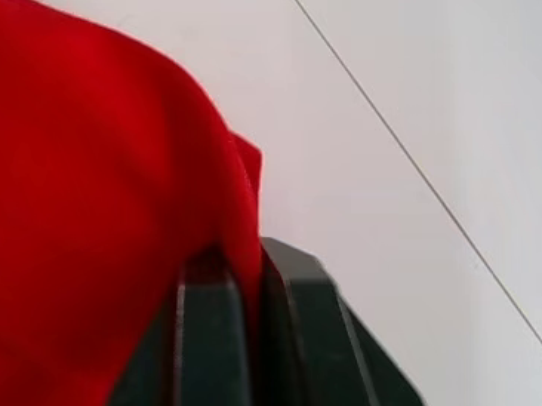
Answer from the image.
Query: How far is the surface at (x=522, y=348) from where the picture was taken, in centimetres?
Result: 20.6 centimetres
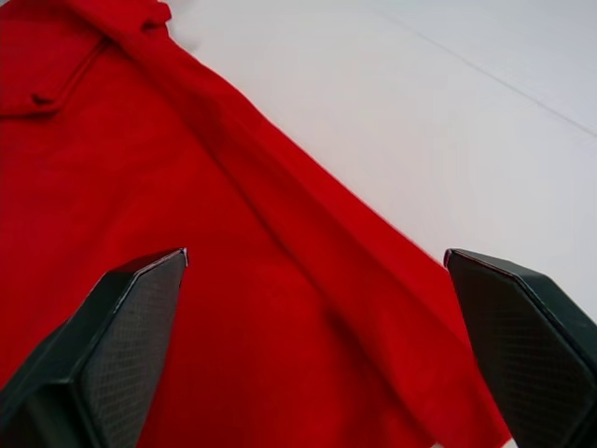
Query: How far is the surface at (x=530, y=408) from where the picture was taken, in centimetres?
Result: 6.6 centimetres
